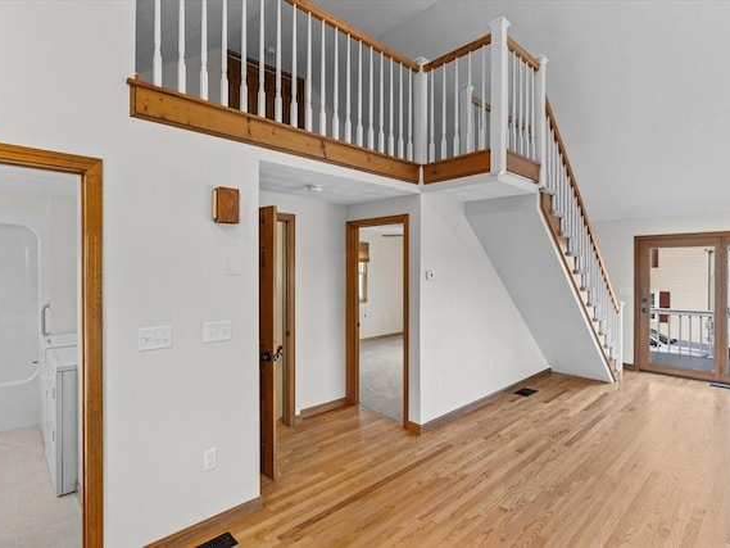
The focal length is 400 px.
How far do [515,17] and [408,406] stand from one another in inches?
154

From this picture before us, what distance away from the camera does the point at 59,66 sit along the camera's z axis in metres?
1.87

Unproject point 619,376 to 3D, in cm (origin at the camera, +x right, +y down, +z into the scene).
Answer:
(350, 142, 567)

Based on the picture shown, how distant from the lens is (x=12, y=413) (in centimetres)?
385

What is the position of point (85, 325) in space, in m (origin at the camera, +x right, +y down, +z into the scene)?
(-1.37, 0.25, 1.94)

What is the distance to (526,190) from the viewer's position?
3538 mm

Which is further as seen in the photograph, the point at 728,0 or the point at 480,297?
the point at 480,297

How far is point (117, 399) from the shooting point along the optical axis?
203 centimetres

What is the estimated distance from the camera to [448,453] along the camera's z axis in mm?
3423

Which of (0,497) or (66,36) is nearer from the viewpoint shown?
(66,36)

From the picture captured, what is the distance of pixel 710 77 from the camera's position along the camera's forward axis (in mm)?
3636

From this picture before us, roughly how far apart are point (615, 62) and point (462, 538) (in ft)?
13.8

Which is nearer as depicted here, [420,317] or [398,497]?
[398,497]

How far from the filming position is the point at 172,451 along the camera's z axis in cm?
222

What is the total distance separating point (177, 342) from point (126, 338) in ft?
0.87

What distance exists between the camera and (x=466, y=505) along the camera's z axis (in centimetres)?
270

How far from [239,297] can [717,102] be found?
4559 millimetres

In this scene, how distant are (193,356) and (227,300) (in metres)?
0.37

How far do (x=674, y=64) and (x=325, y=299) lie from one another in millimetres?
3862

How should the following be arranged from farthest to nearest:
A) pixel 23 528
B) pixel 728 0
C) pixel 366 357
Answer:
pixel 366 357 > pixel 728 0 > pixel 23 528

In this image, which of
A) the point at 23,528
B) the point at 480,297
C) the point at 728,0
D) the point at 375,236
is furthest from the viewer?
the point at 375,236

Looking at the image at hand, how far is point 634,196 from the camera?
17.6ft

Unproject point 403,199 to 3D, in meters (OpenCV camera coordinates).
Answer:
(0.36, -0.71, 3.84)
